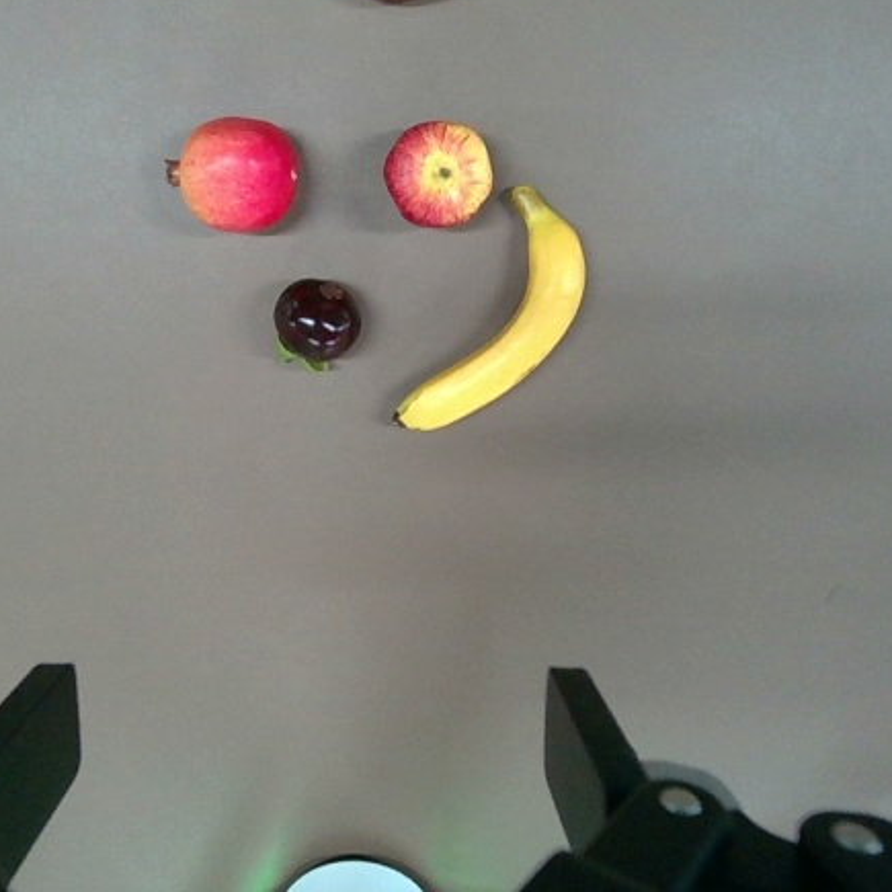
The uniformly red round fruit located at column 238, row 169 lies ahead of the gripper tips, along the gripper axis, by 36 centimeters.
The banana lies roughly 42 centimeters from the fingertips.
Only counting the approach direction, the red-and-yellow apple located at column 439, row 163 is forward of the fingertip plane by 36 centimeters.
You point straight at the uniformly red round fruit located at column 238, row 169 after moving 7 centimeters to the left and 18 centimeters up.
Compared with the fingertips, the red-and-yellow apple located at column 439, row 163 sits off to the side by 6 centimeters to the right.
Looking through the wrist camera, the vertical separation between the gripper's forward line and the red-and-yellow apple located at column 439, row 163 is 19 centimeters up.
